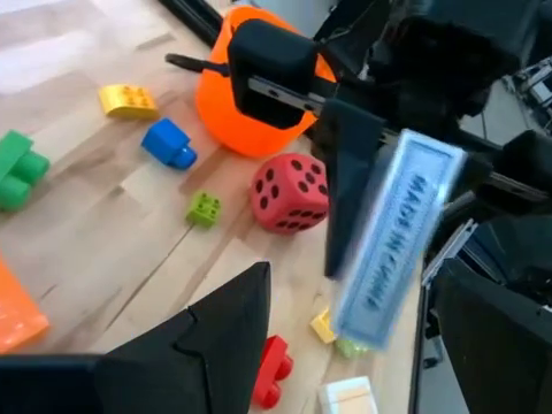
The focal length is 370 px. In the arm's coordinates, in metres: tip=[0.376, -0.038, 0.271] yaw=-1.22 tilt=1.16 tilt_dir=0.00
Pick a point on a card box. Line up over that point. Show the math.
Card box: pixel (389, 240)
Where the gripper would land: below the picture
Gap right in the picture ≈ 0.007 m
Gap up in the picture ≈ 0.009 m
Picture right, in the arm's axes = (cos(yaw), sin(yaw)) = (cos(-1.22), sin(-1.22)) = (0.344, -0.939)
Picture up, in the arm's axes = (-sin(yaw), cos(yaw)) = (0.939, 0.344)
Move = gap right × picture right + gap up × picture up = 0.007 × (0.344, -0.939) + 0.009 × (0.939, 0.344) = (0.011, -0.003) m
Goal = tip + move = (0.376, -0.038) + (0.011, -0.003) = (0.387, -0.041) m
Length of the move = √(0.011² + (-0.003)²) = 0.011 m
Lined up before moving (within 0.02 m)? 0.011 < 0.02, so yes
